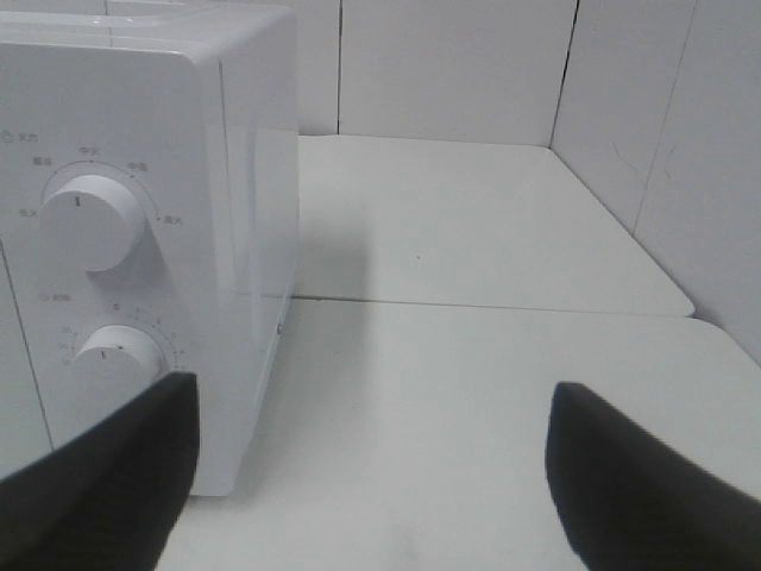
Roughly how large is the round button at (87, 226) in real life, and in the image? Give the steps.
Physical size ≈ 4.0 cm
Edges: (56, 257), (126, 188)
Size in pixels = √((126 − 56)² + (257 − 188)²) = 98 px
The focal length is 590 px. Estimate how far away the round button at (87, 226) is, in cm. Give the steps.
Depth = focal length × physical size ÷ size in pixels = 590 × 4.0 ÷ 98 = 24.1 cm
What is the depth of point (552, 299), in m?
0.59
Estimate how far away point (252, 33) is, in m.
0.32
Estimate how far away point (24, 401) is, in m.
0.30
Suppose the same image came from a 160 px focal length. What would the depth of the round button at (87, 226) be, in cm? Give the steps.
Depth = focal length × physical size ÷ size in pixels = 160 × 4.0 ÷ 98 = 6.5 cm
